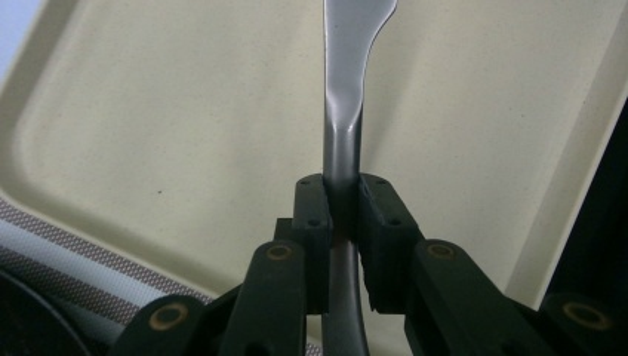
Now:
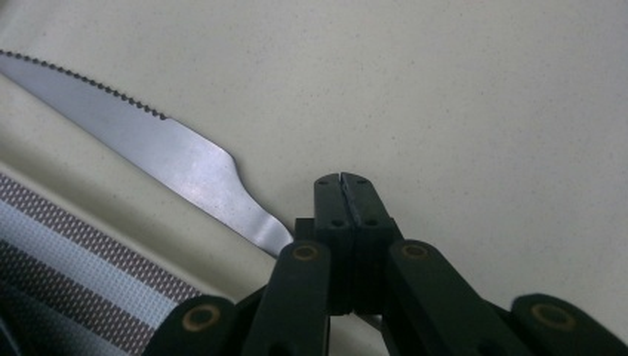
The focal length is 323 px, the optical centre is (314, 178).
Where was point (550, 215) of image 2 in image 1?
[438, 213]
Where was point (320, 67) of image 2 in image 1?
[264, 119]
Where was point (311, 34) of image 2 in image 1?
[255, 95]
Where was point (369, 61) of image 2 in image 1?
[299, 112]
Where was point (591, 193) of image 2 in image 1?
[467, 194]
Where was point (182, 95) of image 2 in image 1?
[164, 150]
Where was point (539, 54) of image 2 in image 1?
[425, 94]
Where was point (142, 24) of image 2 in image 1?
[129, 99]
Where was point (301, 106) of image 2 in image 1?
[252, 150]
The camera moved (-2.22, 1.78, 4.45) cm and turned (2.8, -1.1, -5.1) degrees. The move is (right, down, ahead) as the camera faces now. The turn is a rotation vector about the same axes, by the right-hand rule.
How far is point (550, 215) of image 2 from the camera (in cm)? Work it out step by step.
In image 1: (438, 213)
Lens distortion: small
With the camera's turn undone = (438, 213) rotated by (-2.8, 1.1, 5.1) degrees = (442, 241)
Parallax in x = 442 − 550 = -108 px
Pixels from centre = 442 − 314 = 128 px
Depth = (focal length × move right − pixels from centre × move ahead) ÷ parallax = (323 × (-2.22) − 128 × 4.45) ÷ (-108) = (-717.06 − 569.6) ÷ (-108) = -1286.66 ÷ (-108) = 11.9 cm
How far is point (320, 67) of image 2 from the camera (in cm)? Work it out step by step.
In image 1: (264, 119)
Lens distortion: small
With the camera's turn undone = (264, 119) rotated by (-2.8, 1.1, 5.1) degrees = (275, 131)
Parallax in y = 131 − 67 = 64 px
Pixels from centre = 131 − 178 = -47 px
Depth = (focal length × move down − pixels from centre × move ahead) ÷ parallax = (323 × 1.78 − (-47) × 4.45) ÷ 64 = (574.94 − (-209.15)) ÷ 64 = 784.09 ÷ 64 = 12.3 cm
